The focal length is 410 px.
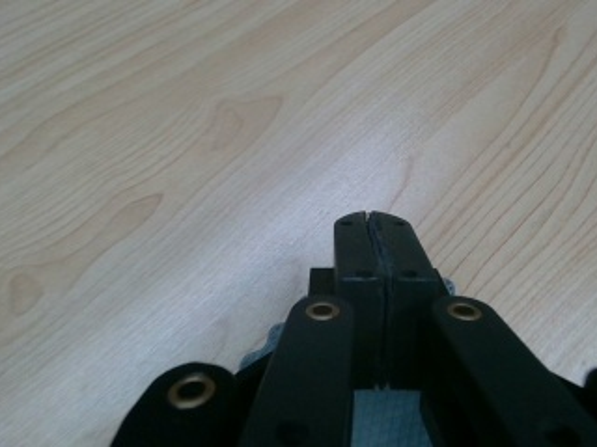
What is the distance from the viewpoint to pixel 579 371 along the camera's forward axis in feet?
0.430

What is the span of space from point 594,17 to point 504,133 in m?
0.094

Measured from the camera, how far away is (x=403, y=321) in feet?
0.264

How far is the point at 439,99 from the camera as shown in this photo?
0.179 metres

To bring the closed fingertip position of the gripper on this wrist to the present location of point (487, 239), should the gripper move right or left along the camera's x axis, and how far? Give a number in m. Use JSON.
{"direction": "right", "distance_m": 0.055}

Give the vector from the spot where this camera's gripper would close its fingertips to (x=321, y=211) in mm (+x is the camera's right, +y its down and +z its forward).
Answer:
(-9, -12, 47)

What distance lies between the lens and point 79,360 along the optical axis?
142mm

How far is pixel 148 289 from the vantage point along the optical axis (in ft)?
0.494

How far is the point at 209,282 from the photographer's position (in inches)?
5.93

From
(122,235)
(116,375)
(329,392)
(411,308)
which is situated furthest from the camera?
(122,235)

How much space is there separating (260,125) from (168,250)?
6.5 cm

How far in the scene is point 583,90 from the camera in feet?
0.585

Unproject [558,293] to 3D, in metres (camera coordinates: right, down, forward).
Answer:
(0.096, 0.026, 0.142)

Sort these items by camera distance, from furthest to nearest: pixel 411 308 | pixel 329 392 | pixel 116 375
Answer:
pixel 116 375, pixel 411 308, pixel 329 392

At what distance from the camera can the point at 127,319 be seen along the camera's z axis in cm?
14.7

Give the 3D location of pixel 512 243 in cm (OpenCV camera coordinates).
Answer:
(8.3, 0.8, 15.1)

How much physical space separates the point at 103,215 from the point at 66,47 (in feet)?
0.310

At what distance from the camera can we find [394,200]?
16.0 cm

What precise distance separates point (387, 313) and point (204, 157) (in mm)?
117

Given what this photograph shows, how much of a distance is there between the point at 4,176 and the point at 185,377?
0.509 feet

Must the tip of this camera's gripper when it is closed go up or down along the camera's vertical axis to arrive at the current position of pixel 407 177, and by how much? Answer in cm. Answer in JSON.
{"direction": "up", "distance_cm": 2.6}

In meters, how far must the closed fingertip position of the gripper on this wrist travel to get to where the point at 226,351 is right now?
0.063

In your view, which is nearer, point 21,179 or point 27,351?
point 27,351

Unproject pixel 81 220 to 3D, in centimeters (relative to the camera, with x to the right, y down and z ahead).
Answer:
(-8.4, -0.1, 16.3)

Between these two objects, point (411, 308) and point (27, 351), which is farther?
point (27, 351)

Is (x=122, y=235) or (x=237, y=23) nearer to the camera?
(x=122, y=235)

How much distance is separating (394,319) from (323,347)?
0.022 m
